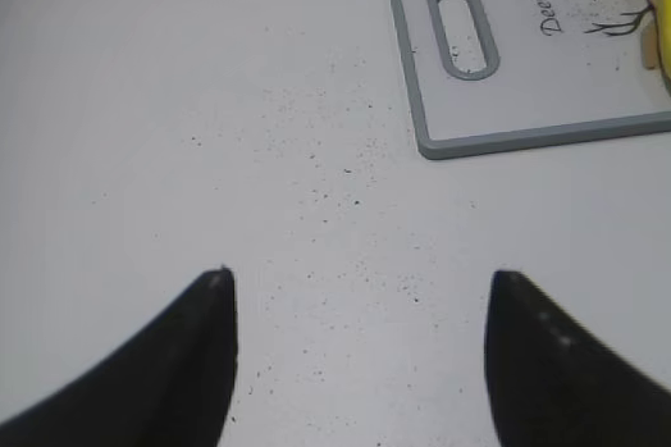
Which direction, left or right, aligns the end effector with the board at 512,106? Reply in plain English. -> To reach the board at 512,106, the hand has to go right.
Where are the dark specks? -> On the white surface
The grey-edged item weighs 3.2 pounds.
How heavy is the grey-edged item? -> It weighs 3.2 pounds.
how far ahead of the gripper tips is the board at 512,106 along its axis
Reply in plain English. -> Measured along the approach axis, the fingertips are short of the board at 512,106 by 0.302 m.
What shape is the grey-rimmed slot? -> It is a long rectangle with rounded corners.
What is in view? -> A white surface with dark specks, part of a grey-edged board, part of a yellow object and two dark gripper fingers are in view.
